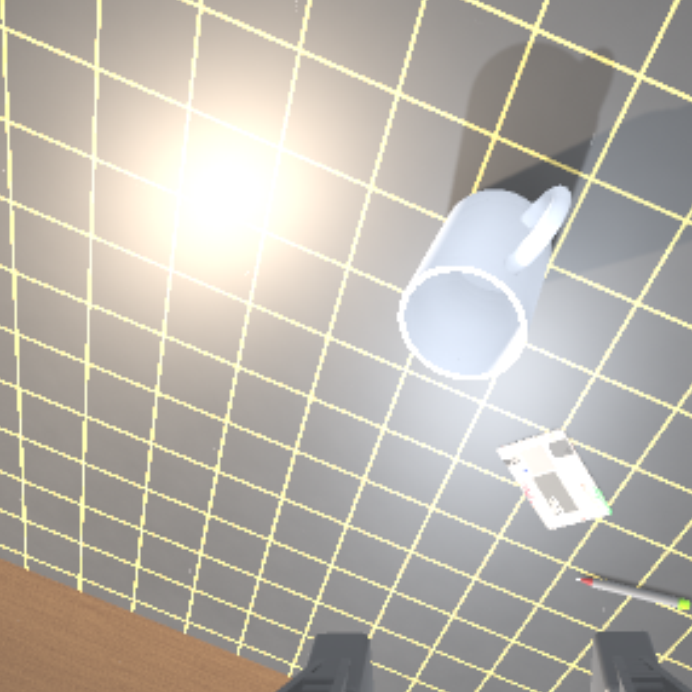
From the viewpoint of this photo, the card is 58.1 cm away.
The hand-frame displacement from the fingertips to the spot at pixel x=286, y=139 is 11.3 cm to the left, 7.5 cm up and 37.6 cm forward.
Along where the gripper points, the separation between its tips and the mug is 34.6 cm.
